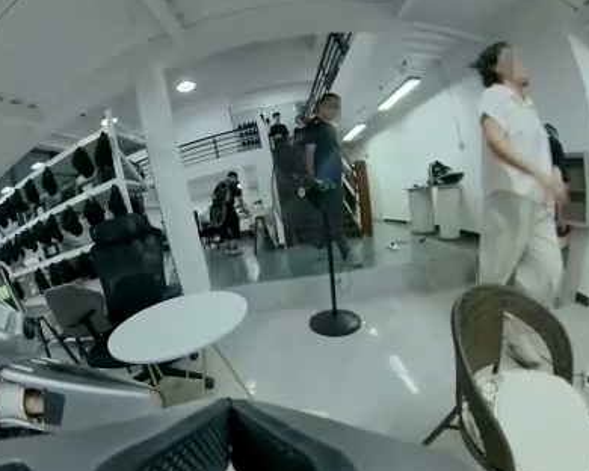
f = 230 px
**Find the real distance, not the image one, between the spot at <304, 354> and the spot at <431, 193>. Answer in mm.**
3308mm.

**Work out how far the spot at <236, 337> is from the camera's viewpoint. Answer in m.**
1.654m.

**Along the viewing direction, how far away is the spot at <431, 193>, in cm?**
354.4cm.

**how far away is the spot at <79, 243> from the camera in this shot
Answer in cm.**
145.4cm.

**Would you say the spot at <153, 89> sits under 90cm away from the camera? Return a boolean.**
False

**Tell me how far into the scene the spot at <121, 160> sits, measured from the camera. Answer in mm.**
1376mm.

